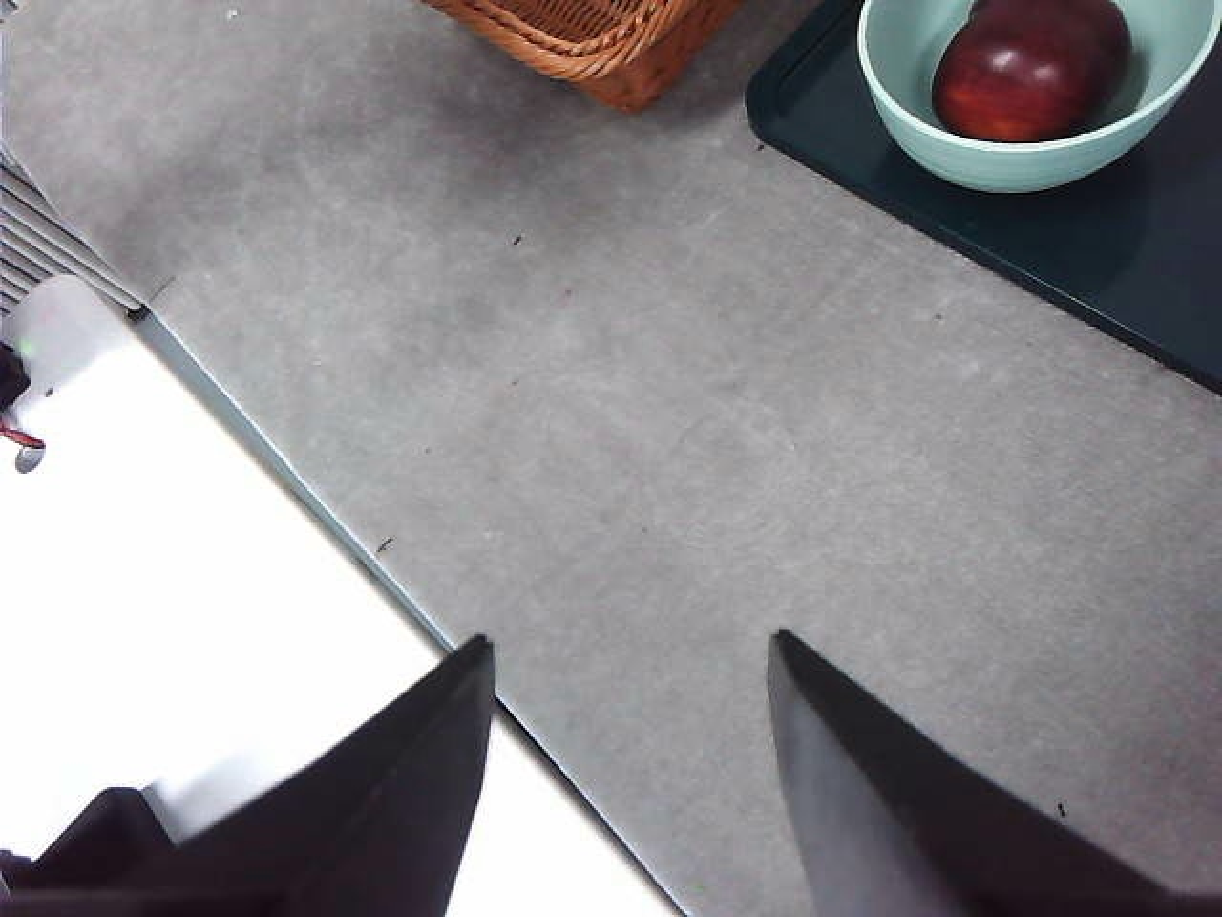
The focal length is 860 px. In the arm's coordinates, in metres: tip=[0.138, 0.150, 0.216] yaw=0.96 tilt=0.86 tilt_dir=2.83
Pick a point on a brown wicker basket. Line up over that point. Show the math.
Brown wicker basket: at (621, 48)
Where the gripper would land: (813, 781)
Error right in the image ≈ -0.045 m
Error up in the image ≈ 0.282 m
Image right, in the arm's axes = (cos(yaw), sin(yaw)) = (cos(0.96), sin(0.96)) = (0.574, 0.819)
Image up, in the arm's axes = (-sin(yaw), cos(yaw)) = (-0.819, 0.574)
Move = error right × image right + error up × image up = -0.045 × (0.574, 0.819) + 0.282 × (-0.819, 0.574) = (-0.257, 0.125) m
New position = tip + move = (0.138, 0.150) + (-0.257, 0.125) = (-0.119, 0.275) m
Length of the move = √((-0.257)² + 0.125²) = 0.286 m
Already lined up (within 0.02 m)? 0.286 ≥ 0.02, so no
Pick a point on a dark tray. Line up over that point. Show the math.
Dark tray: at (1117, 247)
Where the gripper would land: (813, 781)
Error right in the image ≈ 0.131 m
Error up in the image ≈ 0.187 m
Image right, in the arm's axes = (cos(yaw), sin(yaw)) = (cos(0.96), sin(0.96)) = (0.574, 0.819)
Image up, in the arm's axes = (-sin(yaw), cos(yaw)) = (-0.819, 0.574)
Move = error right × image right + error up × image up = 0.131 × (0.574, 0.819) + 0.187 × (-0.819, 0.574) = (-0.078, 0.215) m
New position = tip + move = (0.138, 0.150) + (-0.078, 0.215) = (0.060, 0.365) m
Length of the move = √((-0.078)² + 0.215²) = 0.229 m
Already lined up (within 0.02 m)? 0.229 ≥ 0.02, so no
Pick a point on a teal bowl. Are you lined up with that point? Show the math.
Teal bowl: at (905, 37)
Where the gripper would land: (813, 781)
Error right in the image ≈ 0.067 m
Error up in the image ≈ 0.276 m
Image right, in the arm's axes = (cos(yaw), sin(yaw)) = (cos(0.96), sin(0.96)) = (0.574, 0.819)
Image up, in the arm's axes = (-sin(yaw), cos(yaw)) = (-0.819, 0.574)
Move = error right × image right + error up × image up = 0.067 × (0.574, 0.819) + 0.276 × (-0.819, 0.574) = (-0.188, 0.213) m
New position = tip + move = (0.138, 0.150) + (-0.188, 0.213) = (-0.050, 0.363) m
Length of the move = √((-0.188)² + 0.213²) = 0.284 m
Lined up (within 0.02 m)? 0.284 ≥ 0.02, so no
